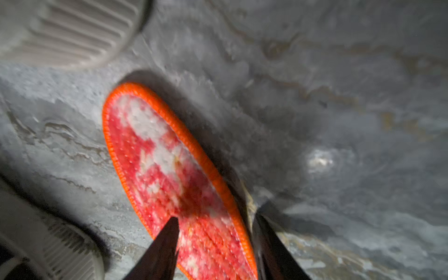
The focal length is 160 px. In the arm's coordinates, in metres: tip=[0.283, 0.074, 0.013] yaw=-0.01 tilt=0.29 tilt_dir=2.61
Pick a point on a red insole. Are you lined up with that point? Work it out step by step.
Red insole: pixel (165, 157)
Where the gripper would land: (218, 226)
Offset right in the image ≈ -0.030 m
Offset up in the image ≈ 0.040 m
Image right, in the arm's axes = (cos(yaw), sin(yaw)) = (cos(-0.01), sin(-0.01)) = (1.000, -0.010)
Image up, in the arm's axes = (-sin(yaw), cos(yaw)) = (0.010, 1.000)
Move = offset right × image right + offset up × image up = -0.030 × (1.000, -0.010) + 0.040 × (0.010, 1.000) = (-0.030, 0.040) m
New position = tip + move = (0.283, 0.074) + (-0.030, 0.040) = (0.253, 0.114) m
Distance to move = √((-0.030)² + 0.040²) = 0.050 m
Lined up (within 0.02 m)? 0.050 ≥ 0.02, so no
